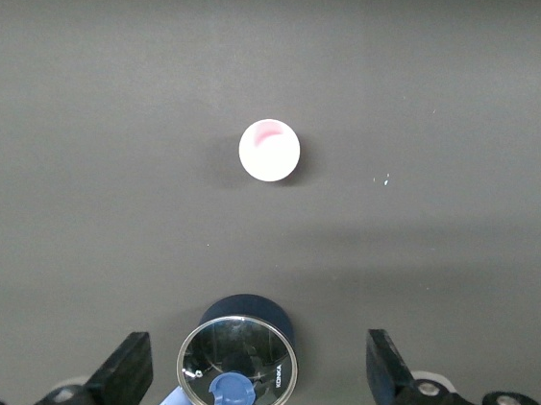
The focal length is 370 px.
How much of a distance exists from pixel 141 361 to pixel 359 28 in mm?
510

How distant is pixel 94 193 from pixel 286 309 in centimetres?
35.1

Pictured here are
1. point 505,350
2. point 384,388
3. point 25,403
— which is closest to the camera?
point 384,388

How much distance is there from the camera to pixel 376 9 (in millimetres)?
509

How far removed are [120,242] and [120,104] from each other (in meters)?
0.211

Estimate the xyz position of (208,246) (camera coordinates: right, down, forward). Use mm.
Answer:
(-97, 69, 584)

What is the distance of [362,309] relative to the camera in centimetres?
58.9

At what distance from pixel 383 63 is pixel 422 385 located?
1.635ft

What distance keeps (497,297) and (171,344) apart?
535mm

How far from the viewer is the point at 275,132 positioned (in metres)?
0.482

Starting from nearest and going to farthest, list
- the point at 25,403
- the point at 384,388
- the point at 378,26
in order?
the point at 384,388 → the point at 378,26 → the point at 25,403

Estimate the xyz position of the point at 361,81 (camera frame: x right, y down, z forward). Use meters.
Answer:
(0.130, -0.172, 0.527)

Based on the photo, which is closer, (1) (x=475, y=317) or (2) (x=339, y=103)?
(2) (x=339, y=103)

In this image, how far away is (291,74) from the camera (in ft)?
1.744

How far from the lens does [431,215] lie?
0.555 meters

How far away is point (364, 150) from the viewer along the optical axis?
21.42 inches

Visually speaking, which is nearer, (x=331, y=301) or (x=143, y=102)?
(x=143, y=102)

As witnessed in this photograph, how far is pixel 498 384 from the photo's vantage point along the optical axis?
599mm

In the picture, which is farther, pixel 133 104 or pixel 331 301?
pixel 331 301

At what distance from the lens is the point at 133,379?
0.133 m

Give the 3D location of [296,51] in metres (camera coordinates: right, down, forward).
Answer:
(0.037, -0.212, 0.526)

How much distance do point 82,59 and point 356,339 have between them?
1.954 ft

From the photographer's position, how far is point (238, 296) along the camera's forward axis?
1.945 ft
